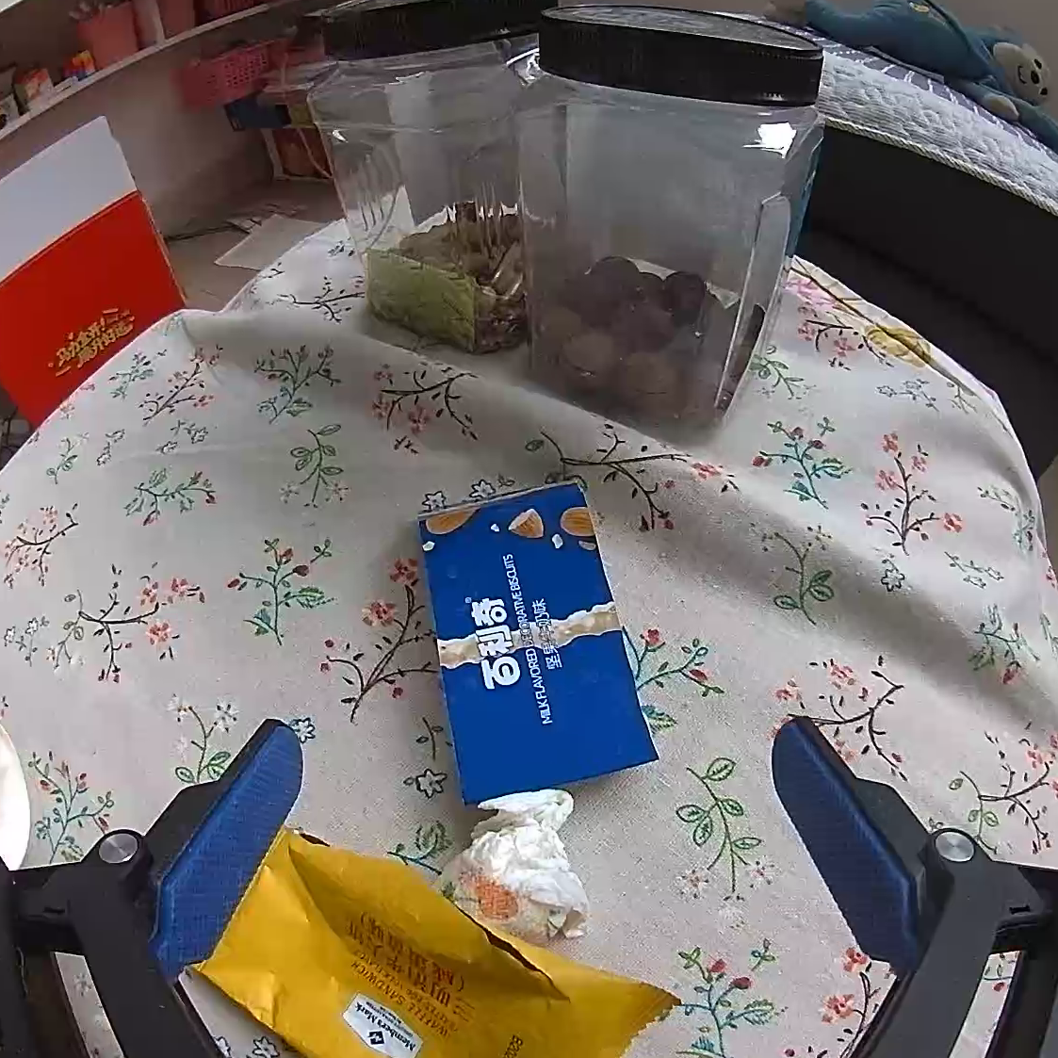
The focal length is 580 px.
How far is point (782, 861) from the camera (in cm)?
14.8
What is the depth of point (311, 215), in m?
0.876
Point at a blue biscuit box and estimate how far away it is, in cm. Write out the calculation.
Pixel: (537, 679)
Edge pixels: (439, 662), (619, 619)
Apparent span = √((619 - 439)² + (662 - 619)²) = 185 px
Actual span ≈ 5.3 cm
Depth = focal length × actual span / apparent span = 580 × 5.3 / 185 = 16.6 cm
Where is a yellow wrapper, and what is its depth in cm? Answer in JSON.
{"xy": [480, 1040], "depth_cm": 10.2}
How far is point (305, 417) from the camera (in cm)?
23.8
